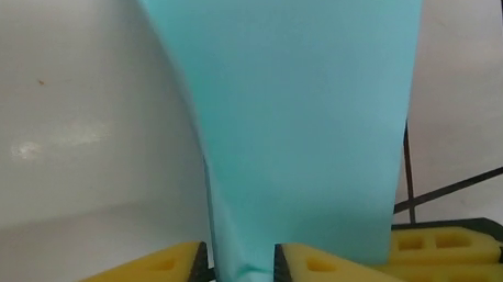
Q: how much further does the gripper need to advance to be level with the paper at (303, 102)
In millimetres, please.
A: 52 mm.
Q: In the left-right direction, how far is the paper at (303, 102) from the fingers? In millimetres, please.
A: Right by 19 mm.
